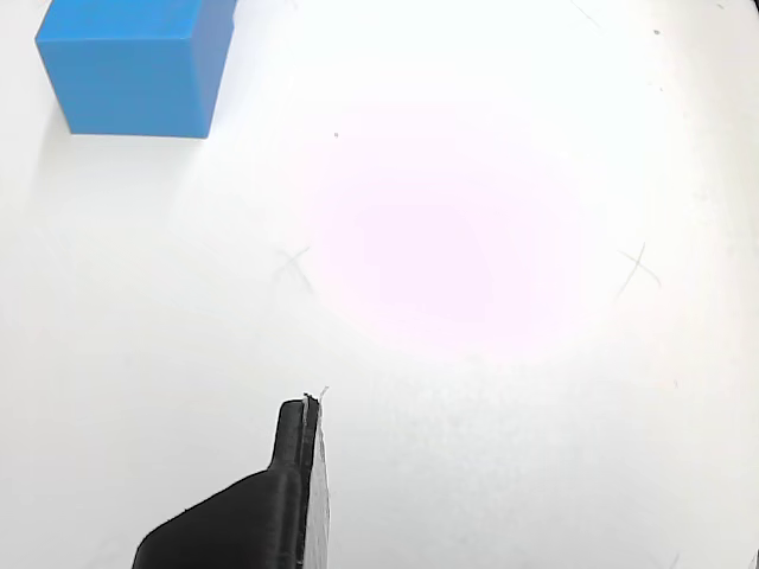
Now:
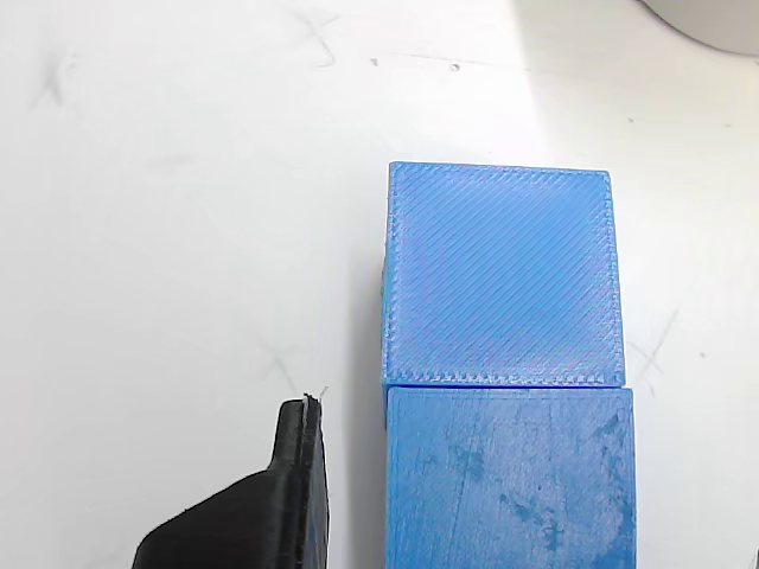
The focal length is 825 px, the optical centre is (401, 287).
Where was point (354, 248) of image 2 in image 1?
out of view
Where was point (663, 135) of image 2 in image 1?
out of view
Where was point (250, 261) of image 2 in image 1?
out of view
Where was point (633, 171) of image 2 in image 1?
out of view
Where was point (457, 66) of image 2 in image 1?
out of view
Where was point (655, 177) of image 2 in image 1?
out of view
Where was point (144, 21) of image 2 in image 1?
out of view
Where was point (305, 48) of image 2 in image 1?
out of view
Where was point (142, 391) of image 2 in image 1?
out of view
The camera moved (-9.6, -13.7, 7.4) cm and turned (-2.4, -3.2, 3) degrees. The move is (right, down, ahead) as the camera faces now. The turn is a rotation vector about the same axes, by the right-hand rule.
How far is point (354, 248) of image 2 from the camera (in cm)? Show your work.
In image 1: out of view, so can't triangulate
Depth by eye ≈ 22.8 cm
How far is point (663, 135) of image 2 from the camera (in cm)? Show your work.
In image 1: out of view, so can't triangulate
Depth by eye ≈ 24.6 cm
